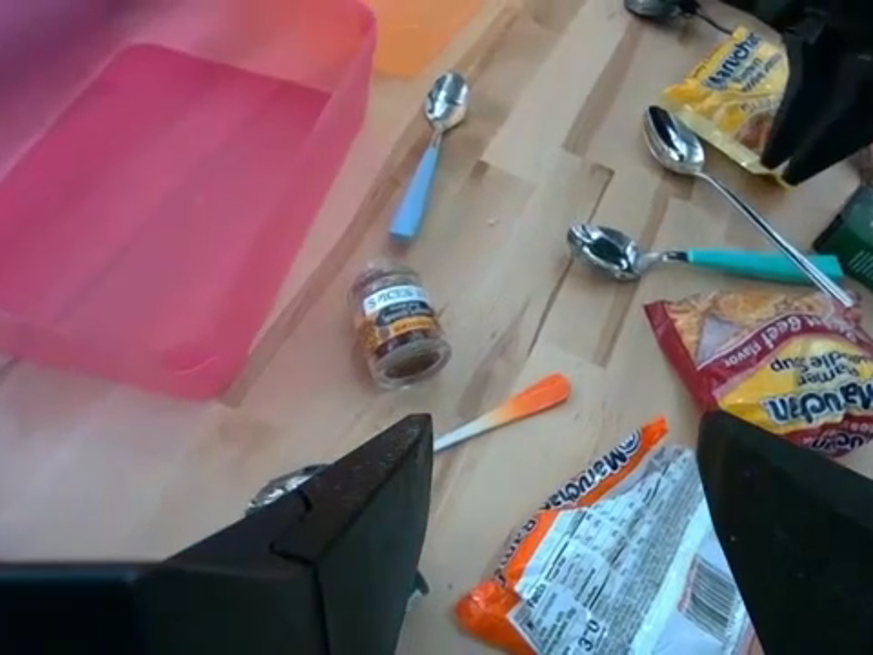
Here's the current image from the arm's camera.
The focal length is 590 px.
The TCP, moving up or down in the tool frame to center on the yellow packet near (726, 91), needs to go eight centimetres up.
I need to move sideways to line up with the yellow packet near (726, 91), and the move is fifteen centimetres to the right.
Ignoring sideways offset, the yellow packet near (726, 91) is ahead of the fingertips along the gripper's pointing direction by thirty-eight centimetres.
